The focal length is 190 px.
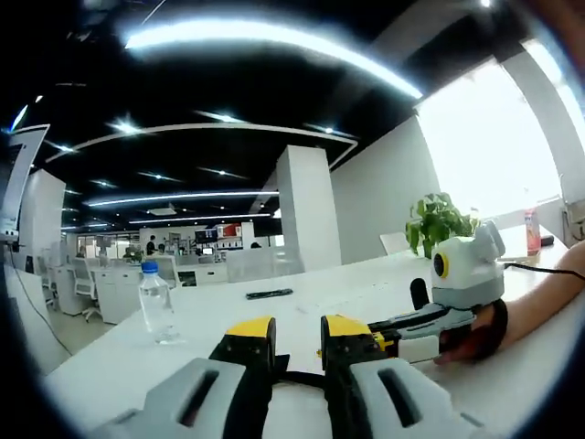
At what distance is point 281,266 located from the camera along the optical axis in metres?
1.087

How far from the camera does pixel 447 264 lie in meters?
0.130

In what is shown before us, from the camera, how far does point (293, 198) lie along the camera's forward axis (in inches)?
114.82

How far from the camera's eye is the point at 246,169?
164.46 inches

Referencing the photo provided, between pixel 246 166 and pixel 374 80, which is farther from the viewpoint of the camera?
pixel 246 166

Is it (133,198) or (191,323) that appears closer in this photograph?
(191,323)

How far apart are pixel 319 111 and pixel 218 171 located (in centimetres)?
266.5

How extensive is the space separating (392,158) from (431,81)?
58.04 inches

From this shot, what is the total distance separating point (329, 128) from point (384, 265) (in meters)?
2.760

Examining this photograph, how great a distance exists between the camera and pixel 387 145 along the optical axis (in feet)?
9.249

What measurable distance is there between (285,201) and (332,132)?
4.764 feet

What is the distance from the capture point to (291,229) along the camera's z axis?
3.056 meters

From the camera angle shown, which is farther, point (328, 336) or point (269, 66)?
point (269, 66)

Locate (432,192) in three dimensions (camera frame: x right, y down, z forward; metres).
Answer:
(1.791, -0.408, 2.126)

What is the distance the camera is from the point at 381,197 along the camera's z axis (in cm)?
303.0

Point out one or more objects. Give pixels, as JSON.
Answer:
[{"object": "water bottle", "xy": [157, 303]}]

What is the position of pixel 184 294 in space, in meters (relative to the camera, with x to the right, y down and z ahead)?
(-0.445, 0.278, 0.612)

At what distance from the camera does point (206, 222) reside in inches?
203.81
